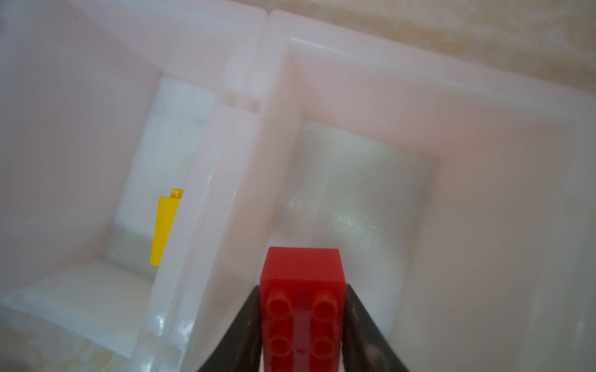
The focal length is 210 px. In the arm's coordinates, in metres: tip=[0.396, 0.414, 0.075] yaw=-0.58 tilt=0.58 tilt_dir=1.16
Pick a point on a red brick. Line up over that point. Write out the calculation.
Red brick: pixel (301, 267)
Going straight down, the gripper lands at: (297, 297)
Offset right in the picture ≈ 0.003 m
Offset up in the picture ≈ 0.016 m
Picture right, in the arm's axes = (cos(yaw), sin(yaw)) = (cos(-0.58), sin(-0.58)) = (0.836, -0.548)
Picture up, in the arm's axes = (-sin(yaw), cos(yaw)) = (0.548, 0.836)
Move = offset right × picture right + offset up × picture up = 0.003 × (0.836, -0.548) + 0.016 × (0.548, 0.836) = (0.011, 0.012) m
New position = tip + move = (0.396, 0.414) + (0.011, 0.012) = (0.407, 0.426) m
Distance to move = √(0.011² + 0.012²) = 0.016 m
Lined up already (within 0.02 m)? 0.016 < 0.02, so yes
